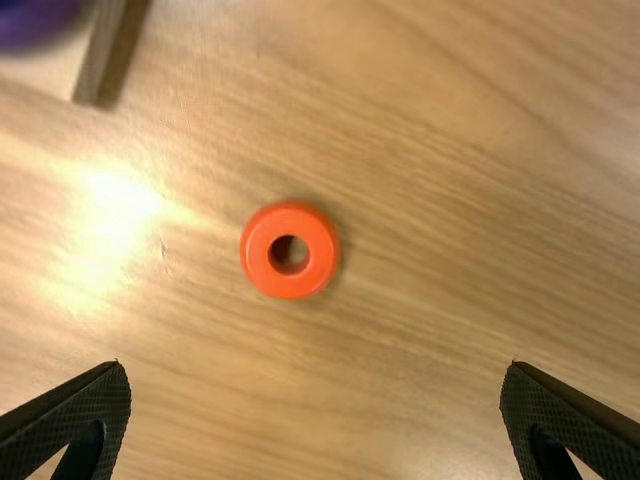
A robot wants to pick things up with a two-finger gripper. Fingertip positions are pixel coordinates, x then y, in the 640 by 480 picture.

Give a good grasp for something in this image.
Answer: [[220, 233], [358, 259]]

